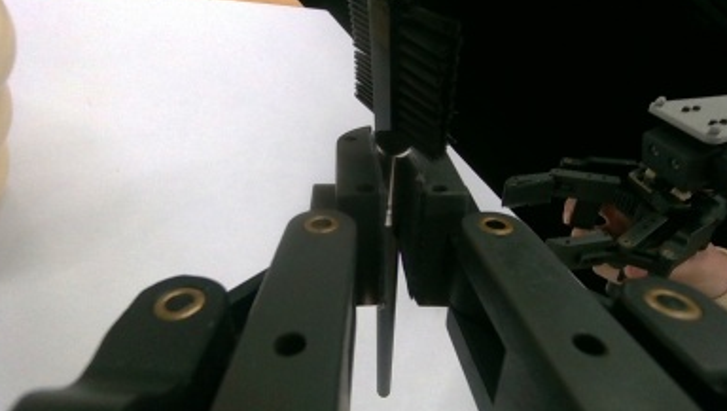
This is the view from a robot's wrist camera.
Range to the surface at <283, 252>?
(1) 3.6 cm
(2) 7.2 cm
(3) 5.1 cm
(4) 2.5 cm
(2)

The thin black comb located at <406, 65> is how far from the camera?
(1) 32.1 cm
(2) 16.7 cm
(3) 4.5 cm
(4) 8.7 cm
(4)

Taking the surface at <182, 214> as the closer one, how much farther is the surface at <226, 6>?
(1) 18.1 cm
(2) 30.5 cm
(1)

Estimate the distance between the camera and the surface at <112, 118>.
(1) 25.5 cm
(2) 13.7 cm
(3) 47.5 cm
(1)

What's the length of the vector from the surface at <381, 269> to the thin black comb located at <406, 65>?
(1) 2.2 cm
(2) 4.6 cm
(2)

